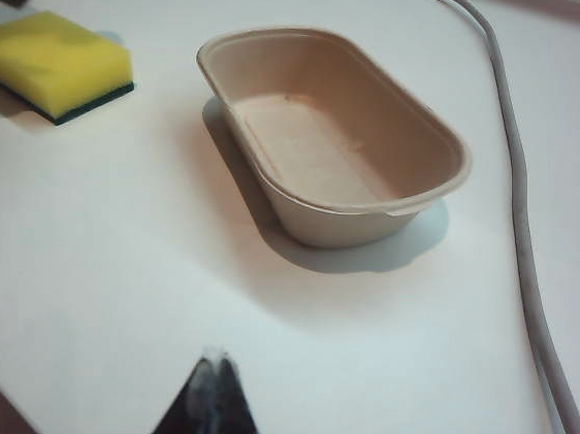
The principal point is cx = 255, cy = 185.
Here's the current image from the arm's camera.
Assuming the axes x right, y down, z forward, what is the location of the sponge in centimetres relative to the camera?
(-14.3, -8.9, 32.6)

